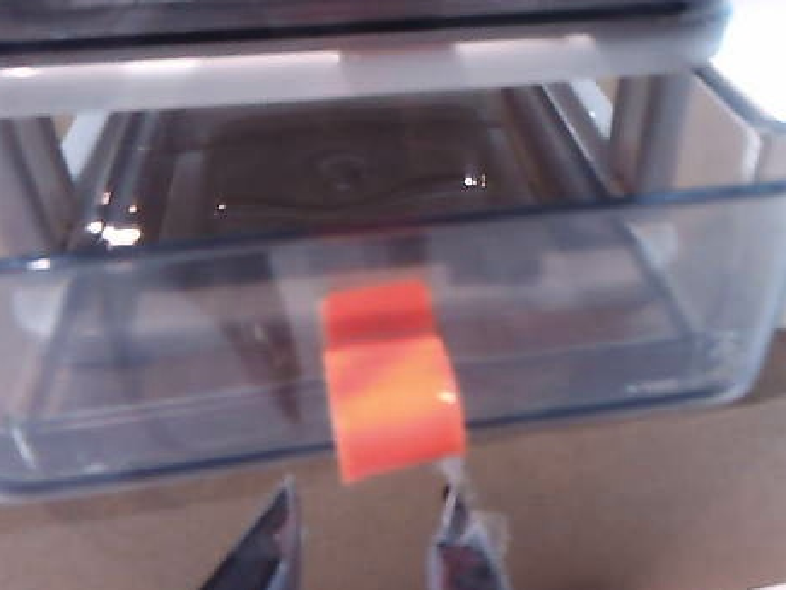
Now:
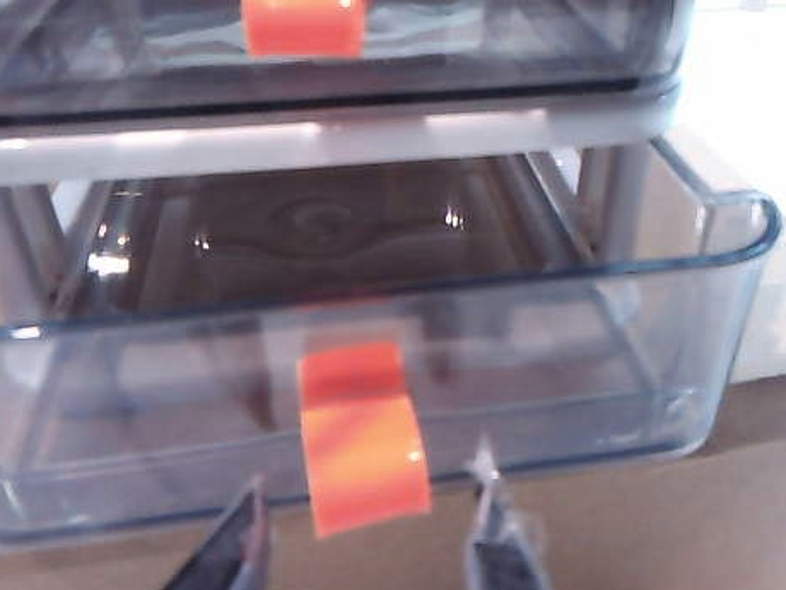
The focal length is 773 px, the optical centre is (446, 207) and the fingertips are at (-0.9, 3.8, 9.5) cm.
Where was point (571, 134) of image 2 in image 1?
[610, 62]
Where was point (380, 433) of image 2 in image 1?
[410, 375]
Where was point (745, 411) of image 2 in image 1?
out of view
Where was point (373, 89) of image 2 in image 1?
[399, 15]
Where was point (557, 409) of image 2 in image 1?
[593, 354]
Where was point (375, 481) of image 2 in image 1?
[406, 424]
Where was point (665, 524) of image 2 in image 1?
[699, 476]
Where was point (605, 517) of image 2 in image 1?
[637, 469]
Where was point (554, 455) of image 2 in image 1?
[588, 402]
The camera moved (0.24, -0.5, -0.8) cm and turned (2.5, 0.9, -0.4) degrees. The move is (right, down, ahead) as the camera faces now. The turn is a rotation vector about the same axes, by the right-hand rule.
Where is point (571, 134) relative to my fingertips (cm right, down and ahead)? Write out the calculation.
In image 1: (610, 62)
Lens distortion: small
Without the rotation = (610, 62) rotated by (-2.5, -0.9, 0.4) degrees = (597, 98)
Disparity in y = 98 - 134 = -36 px
Pixels from centre = 98 - 207 = -109 px
Depth = (focal length * move down - pixels from centre * move ahead) / disparity = (773 * (-0.5) - (-109) * (-0.8)) / (-36) = (-386.5 - 87.2) / (-36) = -473.7 / (-36) = 13.2 cm
Right of the camera = (x - centre x) * depth / focal length = (571 - 446) * 13.2 / 773 = 2.1 cm
Down from the camera = (y - centre y) * depth / focal length = (134 - 207) * 13.2 / 773 = -1.2 cm
From the fingertips = (right, down, depth) - fingertips = (2.1, -1.2, 13.2) - (-0.9, 3.8, 9.5) = (3.0, -5.0, 3.7) cm
Between the fingers? no
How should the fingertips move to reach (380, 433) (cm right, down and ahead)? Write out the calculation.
In image 1: (410, 375)
Lens distortion: small
Without the rotation = (410, 375) rotated by (-2.5, -0.9, 0.4) degrees = (396, 411)
Disparity in y = 411 - 433 = -22 px
Pixels from centre = 411 - 207 = 204 px
Depth = (focal length * move down - pixels from centre * move ahead) / disparity = (773 * (-0.5) - 204 * (-0.8)) / (-22) = (-386.5 - (-163.2)) / (-22) = -223.3 / (-22) = 10.2 cm
Right of the camera = (x - centre x) * depth / focal length = (380 - 446) * 10.2 / 773 = -0.9 cm
Down from the camera = (y - centre y) * depth / focal length = (433 - 207) * 10.2 / 773 = 3.0 cm
From the fingertips = (right, down, depth) - fingertips = (-0.9, 3.0, 10.2) - (-0.9, 3.8, 9.5) = (0.0, -0.8, 0.7) cm
Between the fingers? maybe
